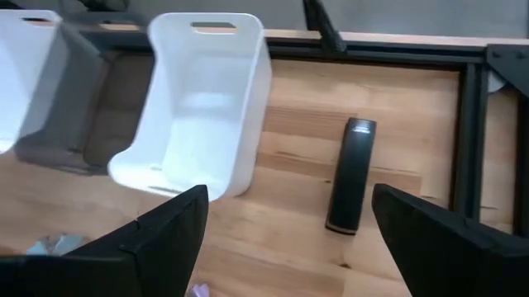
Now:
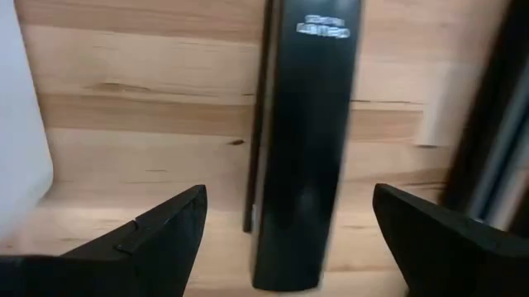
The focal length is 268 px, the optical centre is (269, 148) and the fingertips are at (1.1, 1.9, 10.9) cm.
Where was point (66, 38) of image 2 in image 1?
[273, 135]
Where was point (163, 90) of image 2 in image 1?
[301, 156]
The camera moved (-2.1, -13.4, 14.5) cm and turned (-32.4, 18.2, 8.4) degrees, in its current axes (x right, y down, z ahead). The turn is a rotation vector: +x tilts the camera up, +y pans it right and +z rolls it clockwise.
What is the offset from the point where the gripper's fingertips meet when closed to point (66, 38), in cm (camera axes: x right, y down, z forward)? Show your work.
Same point in image 1: (273, 135)
Lens distortion: small
Without the rotation = (273, 135) rotated by (32.4, -18.2, -8.4) degrees = (157, -41)
Disparity in x = 157 - 66 = 91 px
Pixels from centre = 157 - 269 = -112 px
Depth = (focal length × move right - pixels from centre × move ahead) / disparity = (268 × (-2.1) - (-112) × 14.5) / 91 = (-562.8 - (-1624)) / 91 = 1061.2 / 91 = 11.7 cm
Right of the camera ≈ -9.0 cm
Down from the camera ≈ -4.9 cm
From the fingertips = (right, down, depth) - fingertips = (-9.0, -4.9, 11.7) - (1.1, 1.9, 10.9) = (-10.1, -6.8, 0.8) cm
Between the fingers? no
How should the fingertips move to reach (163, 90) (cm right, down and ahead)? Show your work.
Same point in image 1: (301, 156)
Lens distortion: small
Without the rotation = (301, 156) rotated by (32.4, -18.2, -8.4) degrees = (199, -12)
Disparity in y = -12 - 90 = -102 px
Pixels from centre = -12 - 148 = -160 px
Depth = (focal length × move down - pixels from centre × move ahead) / disparity = (268 × (-13.4) - (-160) × 14.5) / (-102) = (-3591.2 - (-2320)) / (-102) = -1271.2 / (-102) = 12.5 cm
Right of the camera = (x - centre x) × depth / focal length = (163 - 269) × 12.5 / 268 = -4.9 cm
Down from the camera = (y - centre y) × depth / focal length = (90 - 148) × 12.5 / 268 = -2.7 cm
From the fingertips = (right, down, depth) - fingertips = (-4.9, -2.7, 12.5) - (1.1, 1.9, 10.9) = (-6.0, -4.6, 1.6) cm
Between the fingers? no
